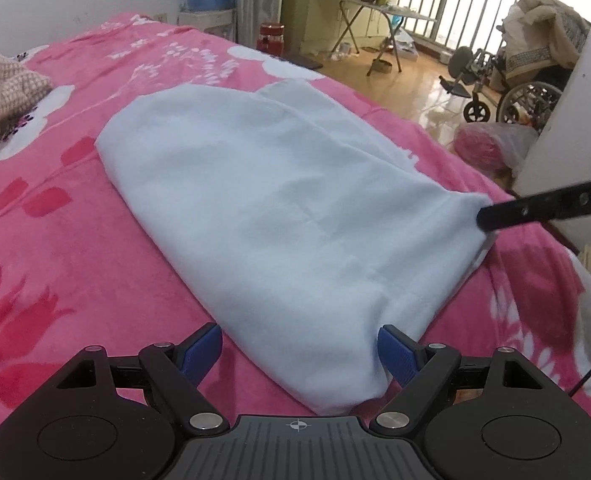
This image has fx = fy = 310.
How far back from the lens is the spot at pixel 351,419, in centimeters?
Around 6.0 centimeters
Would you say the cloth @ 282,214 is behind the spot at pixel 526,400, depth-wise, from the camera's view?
Yes
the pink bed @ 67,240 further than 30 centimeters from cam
No
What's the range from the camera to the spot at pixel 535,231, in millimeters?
Around 222 millimeters
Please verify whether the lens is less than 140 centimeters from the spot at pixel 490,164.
Yes
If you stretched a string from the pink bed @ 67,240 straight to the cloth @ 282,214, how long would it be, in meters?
Around 0.153 meters
